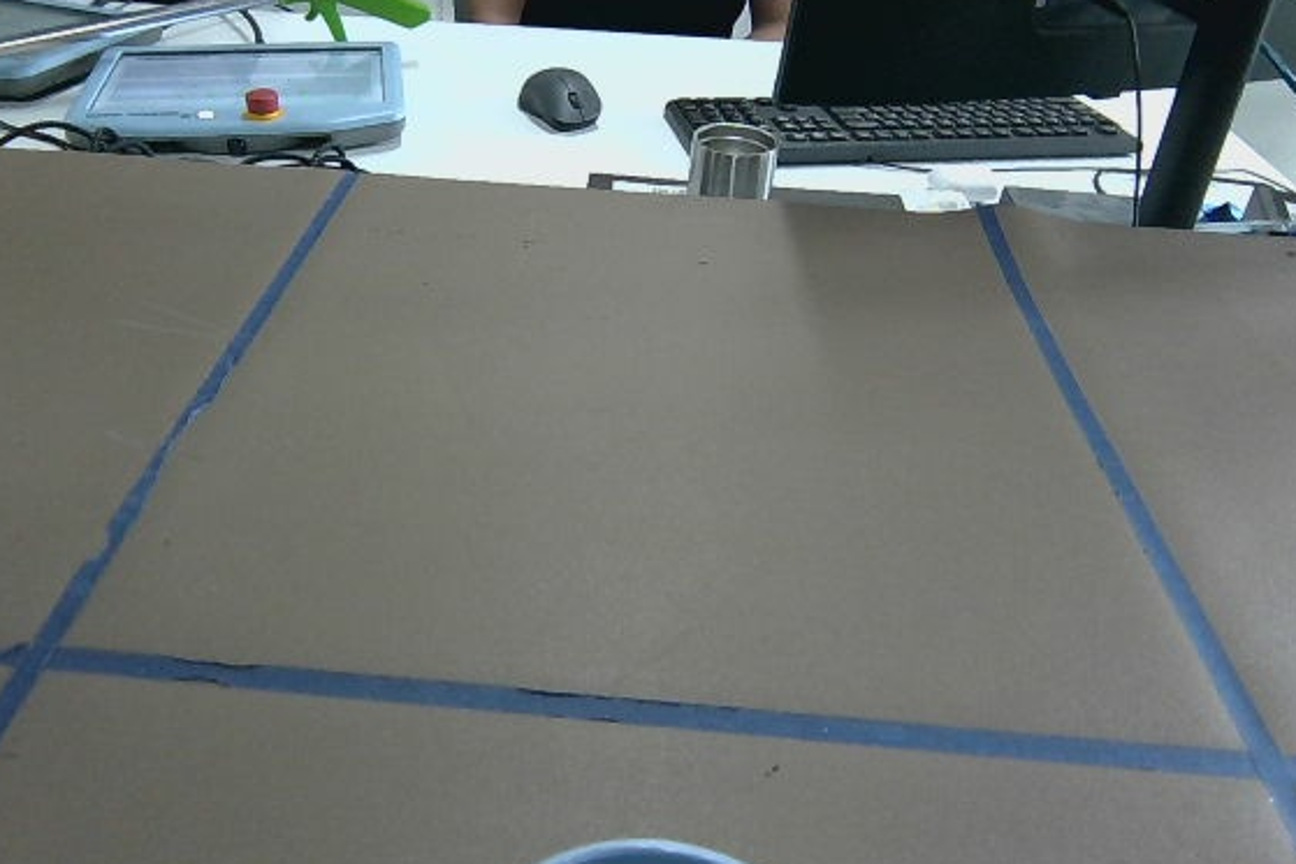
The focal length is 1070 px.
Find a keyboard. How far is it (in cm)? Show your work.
Position in the image: (1014, 126)
Edges: (675, 130), (1125, 130)
Size in pixels = 1125 - 675 = 450 px
True size ~ 43.7 cm
Depth = focal length * true size / size in pixels = 1070 * 43.7 / 450 = 103.9 cm
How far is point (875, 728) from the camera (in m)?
0.340
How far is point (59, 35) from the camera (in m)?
1.023
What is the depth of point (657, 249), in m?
0.615
